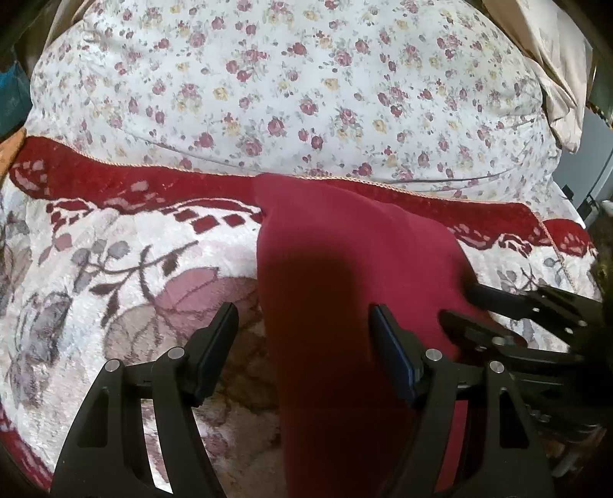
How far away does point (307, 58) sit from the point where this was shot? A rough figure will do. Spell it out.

Two hundred seventy-nine millimetres

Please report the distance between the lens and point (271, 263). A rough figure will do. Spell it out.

One hundred thirty-five millimetres

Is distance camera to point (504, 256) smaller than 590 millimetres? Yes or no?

Yes

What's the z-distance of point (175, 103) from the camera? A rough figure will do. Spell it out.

Two hundred seventy-seven millimetres

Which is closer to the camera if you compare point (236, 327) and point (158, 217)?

Point (236, 327)

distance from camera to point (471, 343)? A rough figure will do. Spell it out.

One hundred ten millimetres

